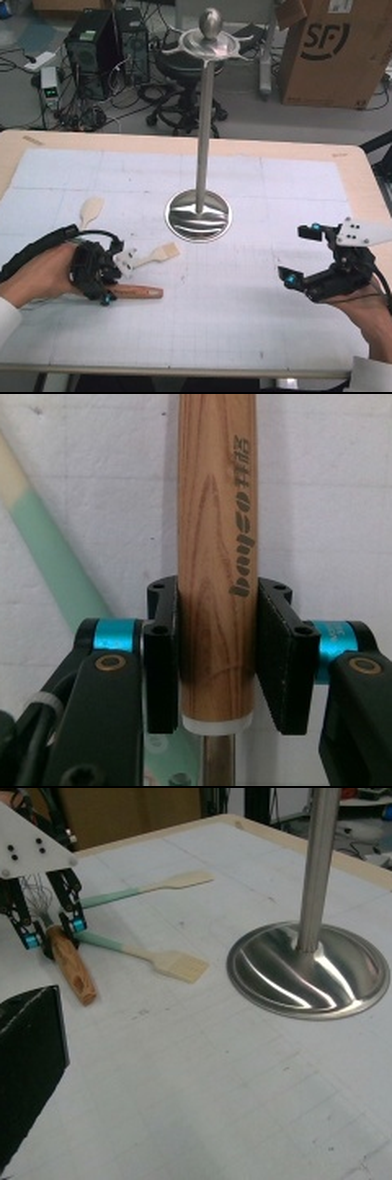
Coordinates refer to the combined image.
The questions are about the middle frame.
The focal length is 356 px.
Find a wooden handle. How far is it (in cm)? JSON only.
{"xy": [219, 549], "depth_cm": 8.0}
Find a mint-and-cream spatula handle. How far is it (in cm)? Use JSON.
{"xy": [27, 527], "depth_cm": 10.3}
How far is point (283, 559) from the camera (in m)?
0.109
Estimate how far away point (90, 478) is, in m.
0.106
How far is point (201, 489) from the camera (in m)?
0.079
